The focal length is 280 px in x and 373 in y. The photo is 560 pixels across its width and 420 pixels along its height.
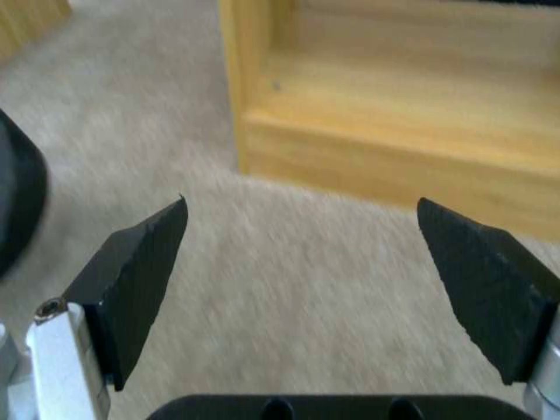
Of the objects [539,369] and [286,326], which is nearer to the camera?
[539,369]

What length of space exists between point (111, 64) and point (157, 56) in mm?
101

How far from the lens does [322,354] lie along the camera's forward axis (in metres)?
0.341

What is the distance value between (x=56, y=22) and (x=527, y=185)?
1.023 m

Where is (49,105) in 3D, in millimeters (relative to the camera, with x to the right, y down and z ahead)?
(-458, -158, 558)

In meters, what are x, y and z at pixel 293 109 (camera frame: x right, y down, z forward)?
(0.018, -0.112, 0.416)

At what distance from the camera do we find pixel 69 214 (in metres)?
0.437

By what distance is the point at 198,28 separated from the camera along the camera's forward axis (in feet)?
2.307

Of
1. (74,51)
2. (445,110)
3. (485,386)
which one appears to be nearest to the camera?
(485,386)

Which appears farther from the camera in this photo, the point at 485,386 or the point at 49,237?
the point at 49,237

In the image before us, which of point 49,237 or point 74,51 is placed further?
point 74,51

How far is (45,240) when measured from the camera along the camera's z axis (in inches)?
16.32

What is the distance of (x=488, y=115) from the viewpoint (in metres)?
0.406

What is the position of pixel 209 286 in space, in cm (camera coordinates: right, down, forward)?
(-9.6, 7.7, 38.3)

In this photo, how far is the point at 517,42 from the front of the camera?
1.662 feet

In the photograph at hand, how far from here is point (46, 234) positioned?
1.374ft

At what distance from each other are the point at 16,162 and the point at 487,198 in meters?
0.570

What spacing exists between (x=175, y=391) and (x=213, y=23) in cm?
64.7

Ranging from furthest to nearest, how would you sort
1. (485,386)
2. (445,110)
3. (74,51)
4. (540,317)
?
(74,51) > (445,110) > (485,386) > (540,317)

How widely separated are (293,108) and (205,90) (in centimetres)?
25.4

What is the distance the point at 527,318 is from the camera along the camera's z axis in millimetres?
73

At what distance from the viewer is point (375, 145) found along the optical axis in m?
0.397

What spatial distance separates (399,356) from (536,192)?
0.248 metres
